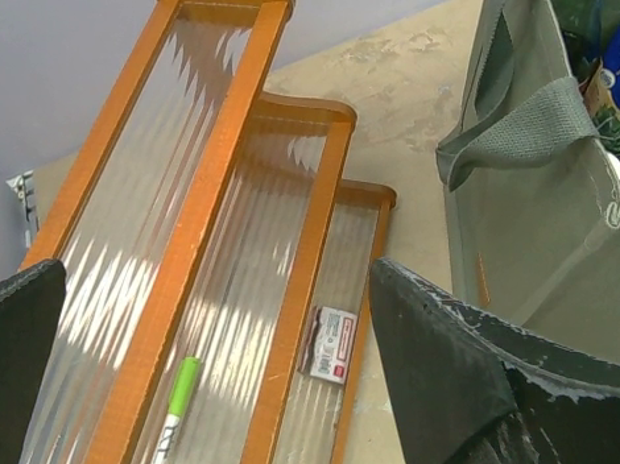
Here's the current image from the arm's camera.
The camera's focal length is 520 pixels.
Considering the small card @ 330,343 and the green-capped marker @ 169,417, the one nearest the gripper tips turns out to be the green-capped marker.
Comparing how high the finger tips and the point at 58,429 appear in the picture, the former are higher.
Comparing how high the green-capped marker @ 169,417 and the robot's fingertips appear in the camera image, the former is lower.
